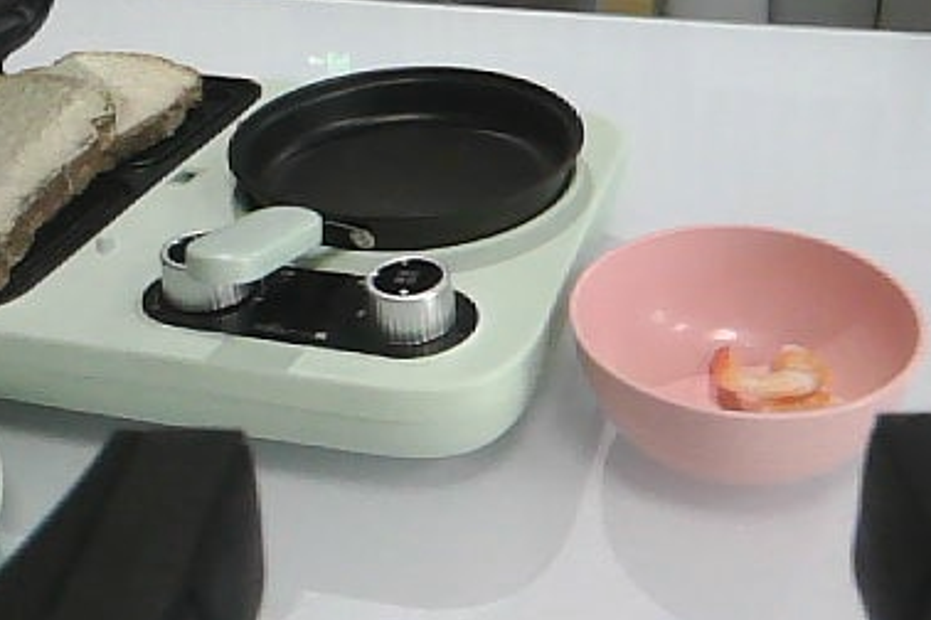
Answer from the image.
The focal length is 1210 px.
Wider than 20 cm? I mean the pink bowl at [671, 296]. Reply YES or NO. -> NO.
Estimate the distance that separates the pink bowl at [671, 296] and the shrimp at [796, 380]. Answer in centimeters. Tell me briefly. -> The distance from the pink bowl at [671, 296] to the shrimp at [796, 380] is 6.5 cm.
